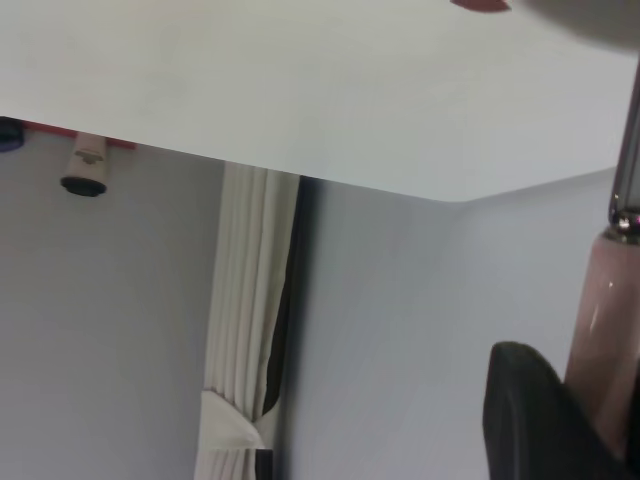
Q1. Can you tell if the point at (338, 407) is closer to the camera than the point at (535, 41)?
Options: No | Yes
A1. No

Q2. Can you tell if the point at (161, 304) is closer to the camera than the point at (301, 427)?
Options: Yes | No
A2. No

Q3. Can you tell if the point at (569, 457) is closer to the camera than the point at (0, 199)?
Options: No | Yes
A3. Yes

Q4. So how far away from us is the point at (220, 289) in this picture?
Options: 120.7 cm | 69.3 cm
A4. 120.7 cm

Q5. Estimate the true distance between the point at (220, 289) and the point at (301, 427).
Options: 31.6 cm | 15.8 cm
A5. 31.6 cm

Q6. Estimate, in the real 3D scene, the distance from the point at (338, 407) to the point at (161, 304).
Options: 29.9 cm | 119.1 cm | 59.6 cm | 14.9 cm
A6. 59.6 cm

